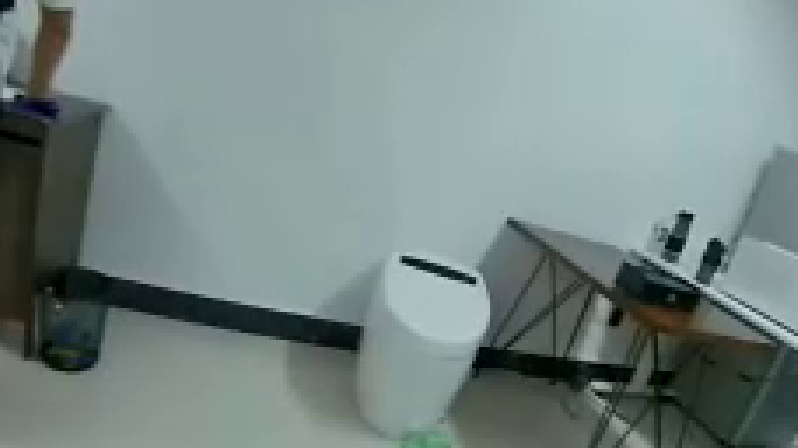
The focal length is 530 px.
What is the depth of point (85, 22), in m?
1.49
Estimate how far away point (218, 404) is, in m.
1.53
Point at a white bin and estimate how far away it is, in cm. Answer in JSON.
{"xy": [425, 348], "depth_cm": 154.6}
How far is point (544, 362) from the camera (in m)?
2.47
